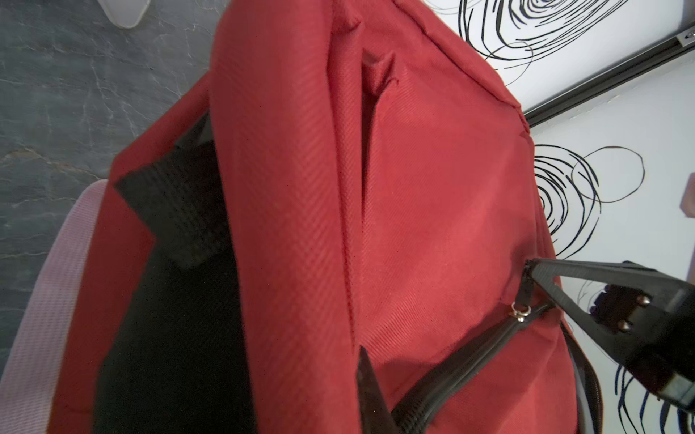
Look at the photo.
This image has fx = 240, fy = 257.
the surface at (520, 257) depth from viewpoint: 21 centimeters
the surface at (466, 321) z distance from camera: 14 centimeters
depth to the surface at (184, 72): 20 centimeters
